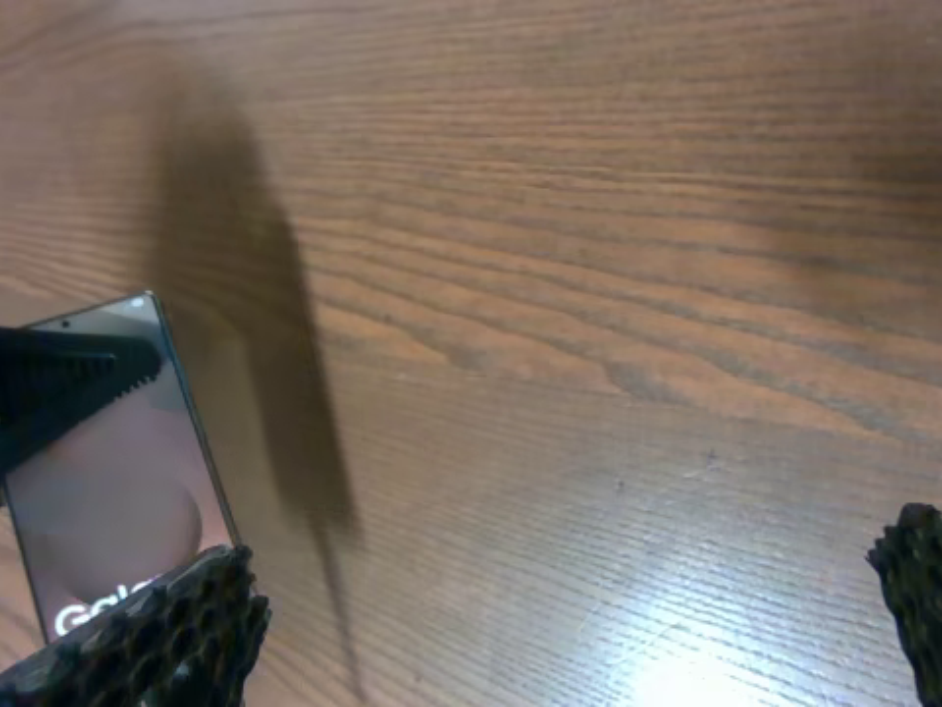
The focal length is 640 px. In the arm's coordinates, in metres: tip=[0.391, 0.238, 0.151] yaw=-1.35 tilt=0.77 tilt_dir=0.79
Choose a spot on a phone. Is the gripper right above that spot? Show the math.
Phone: at (114, 501)
Where the gripper would land: (745, 521)
Error right in the image ≈ -0.244 m
Error up in the image ≈ 0.003 m
Image right, in the arm's axes = (cos(yaw), sin(yaw)) = (cos(-1.35), sin(-1.35)) = (0.219, -0.976)
Image up, in the arm's axes = (-sin(yaw), cos(yaw)) = (0.976, 0.219)
Move = error right × image right + error up × image up = -0.244 × (0.219, -0.976) + 0.003 × (0.976, 0.219) = (-0.051, 0.239) m
Target = tip + move = (0.391, 0.238) + (-0.051, 0.239) = (0.340, 0.477) m
Distance to move = √((-0.051)² + 0.239²) = 0.244 m
Lined up (within 0.02 m)? 0.244 ≥ 0.02, so no
